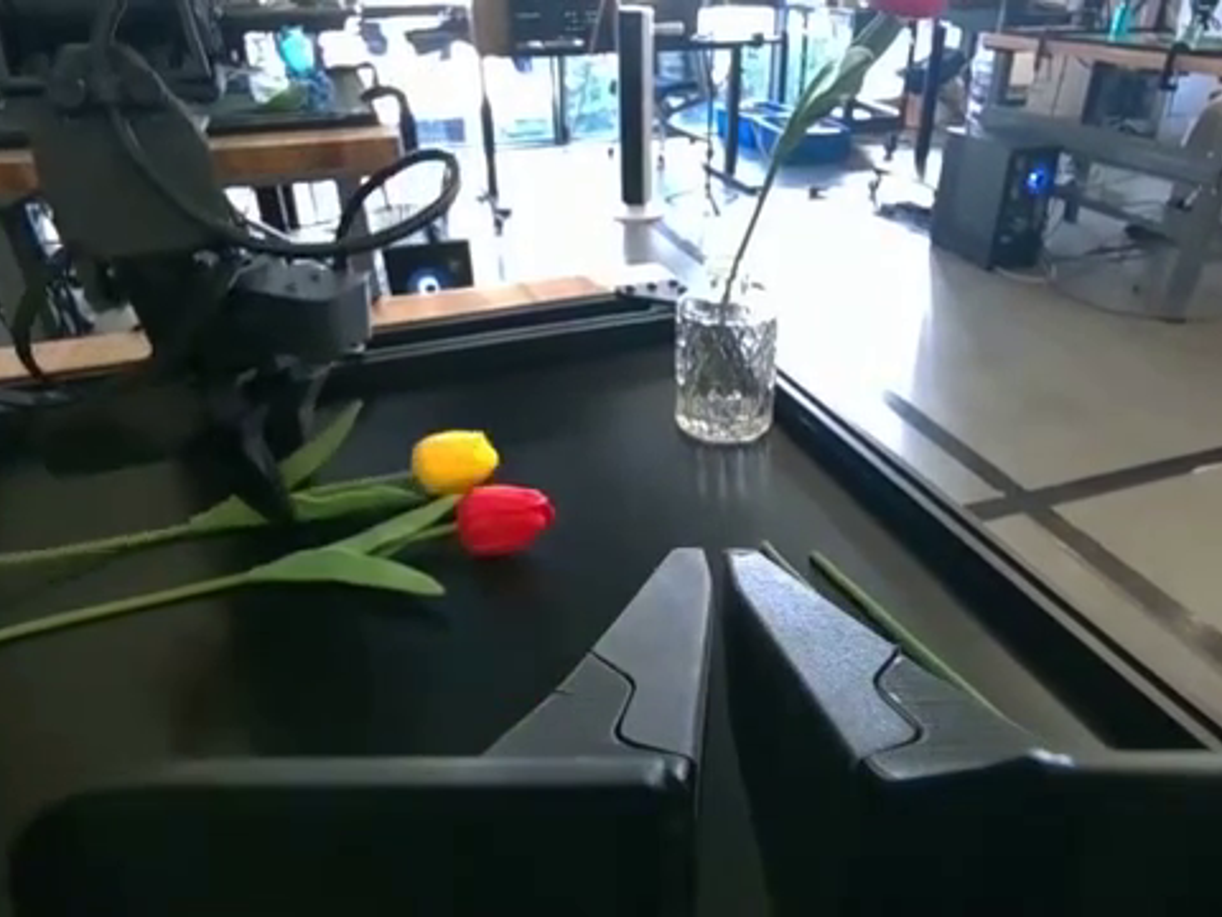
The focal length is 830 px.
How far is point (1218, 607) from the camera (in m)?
1.635
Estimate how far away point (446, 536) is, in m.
0.440
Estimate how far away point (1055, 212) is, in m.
3.621
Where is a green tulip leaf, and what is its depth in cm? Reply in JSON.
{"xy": [327, 564], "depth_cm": 40.1}
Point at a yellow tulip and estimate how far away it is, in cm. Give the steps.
Position in the image: (456, 457)
Edge pixels: (411, 462), (497, 462)
Apparent size = 497 - 411 = 86 px
Actual size ~ 4.6 cm
Depth = focal length * actual size / apparent size = 830 * 4.6 / 86 = 44.4 cm
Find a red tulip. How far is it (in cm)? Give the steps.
Position in the image: (507, 513)
Edge pixels: (457, 526), (552, 512)
Apparent size = sqrt((552 - 457)**2 + (526 - 512)**2) = 96 px
Actual size ~ 4.8 cm
Depth = focal length * actual size / apparent size = 830 * 4.8 / 96 = 41.5 cm
